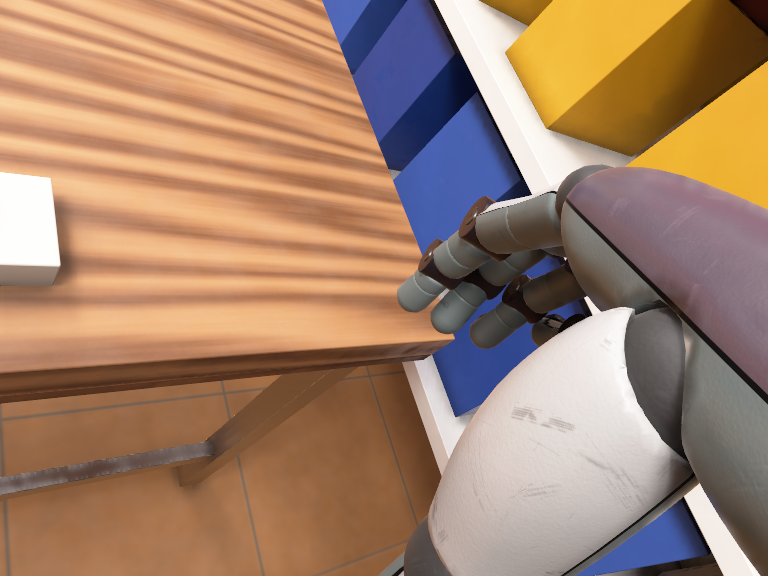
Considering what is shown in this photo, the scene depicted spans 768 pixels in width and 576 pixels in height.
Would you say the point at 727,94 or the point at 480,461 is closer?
the point at 480,461

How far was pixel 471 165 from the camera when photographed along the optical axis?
1031 mm

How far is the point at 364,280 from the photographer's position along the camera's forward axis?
0.708 m

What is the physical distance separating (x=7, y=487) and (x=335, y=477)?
793mm

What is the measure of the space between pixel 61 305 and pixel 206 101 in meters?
0.338

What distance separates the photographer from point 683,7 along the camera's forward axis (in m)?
0.781

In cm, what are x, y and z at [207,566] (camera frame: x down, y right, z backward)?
(60.6, -38.4, -122.9)

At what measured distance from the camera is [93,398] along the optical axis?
4.149 feet

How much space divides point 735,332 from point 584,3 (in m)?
0.983

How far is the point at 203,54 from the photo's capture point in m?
0.744

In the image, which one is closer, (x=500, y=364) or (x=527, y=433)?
(x=527, y=433)

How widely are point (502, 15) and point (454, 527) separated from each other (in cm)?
119.1

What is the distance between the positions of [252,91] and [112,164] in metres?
0.254

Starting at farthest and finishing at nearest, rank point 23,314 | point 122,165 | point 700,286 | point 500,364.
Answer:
point 500,364, point 122,165, point 23,314, point 700,286

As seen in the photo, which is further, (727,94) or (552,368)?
(727,94)

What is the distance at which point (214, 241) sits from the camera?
60.3 cm

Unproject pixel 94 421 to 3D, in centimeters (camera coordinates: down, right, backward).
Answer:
(29.4, -63.7, -124.2)

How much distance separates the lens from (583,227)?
107 mm

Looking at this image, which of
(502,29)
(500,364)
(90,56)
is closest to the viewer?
(90,56)

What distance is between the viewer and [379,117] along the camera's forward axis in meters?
1.233

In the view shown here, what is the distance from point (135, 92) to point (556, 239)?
0.636 m

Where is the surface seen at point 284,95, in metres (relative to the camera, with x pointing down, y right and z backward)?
(-0.273, -0.141, -0.802)

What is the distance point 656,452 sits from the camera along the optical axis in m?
0.075
